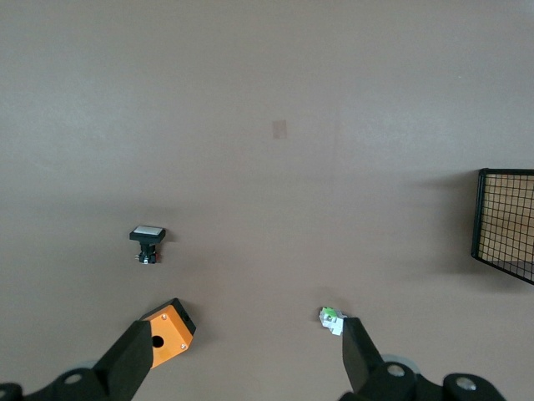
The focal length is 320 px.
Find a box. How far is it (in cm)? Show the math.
Position in the image: (167, 334)
Opposite edges: (153, 310), (177, 354)
Span in the image = √((177 - 153)² + (354 - 310)²) = 50 px
Physical span ≈ 8.2 cm
Distance from the camera = focal length · physical span / span in the image = 320 · 8.2 / 50 = 52.5 cm
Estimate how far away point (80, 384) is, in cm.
10.0
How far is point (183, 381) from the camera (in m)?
0.603
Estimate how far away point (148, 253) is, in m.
0.551
